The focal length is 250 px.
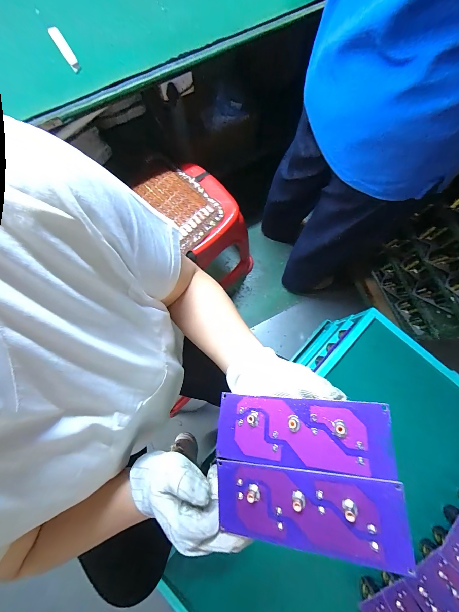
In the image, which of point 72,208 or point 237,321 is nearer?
point 72,208

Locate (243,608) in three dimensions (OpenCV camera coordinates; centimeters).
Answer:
(3.4, 71.0, 58.8)

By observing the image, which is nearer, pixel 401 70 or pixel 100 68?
pixel 401 70

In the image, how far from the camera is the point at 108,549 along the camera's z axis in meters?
0.536

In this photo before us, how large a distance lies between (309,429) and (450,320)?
90.9cm

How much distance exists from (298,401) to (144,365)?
0.492 feet

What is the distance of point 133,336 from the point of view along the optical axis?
0.780 ft

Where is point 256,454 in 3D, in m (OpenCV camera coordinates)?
(0.023, 0.125, 0.211)

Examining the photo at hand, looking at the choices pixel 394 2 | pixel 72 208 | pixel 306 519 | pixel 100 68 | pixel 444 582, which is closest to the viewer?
pixel 72 208

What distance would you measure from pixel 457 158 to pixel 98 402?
0.571m

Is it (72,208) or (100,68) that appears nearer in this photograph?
(72,208)

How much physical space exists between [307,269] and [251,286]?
264 millimetres

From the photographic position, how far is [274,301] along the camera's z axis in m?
1.182

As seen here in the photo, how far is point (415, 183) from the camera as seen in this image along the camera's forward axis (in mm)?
414

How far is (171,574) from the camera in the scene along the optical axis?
576mm

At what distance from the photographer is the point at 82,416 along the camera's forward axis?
0.729 ft

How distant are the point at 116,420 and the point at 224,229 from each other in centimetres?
63.1

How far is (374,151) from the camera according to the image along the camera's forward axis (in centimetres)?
40.6

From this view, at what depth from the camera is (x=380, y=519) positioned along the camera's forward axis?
17.0 cm

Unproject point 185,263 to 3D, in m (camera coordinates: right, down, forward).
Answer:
(-0.066, -0.064, 0.376)

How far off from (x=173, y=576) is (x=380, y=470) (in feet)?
2.242

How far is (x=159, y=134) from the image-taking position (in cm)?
126.9

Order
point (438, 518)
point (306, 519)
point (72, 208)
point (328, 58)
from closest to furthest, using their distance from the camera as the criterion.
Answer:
1. point (72, 208)
2. point (306, 519)
3. point (328, 58)
4. point (438, 518)
